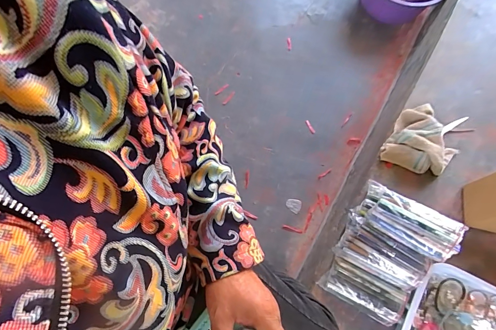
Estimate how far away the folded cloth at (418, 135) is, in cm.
70.3
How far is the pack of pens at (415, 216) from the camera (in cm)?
57.6
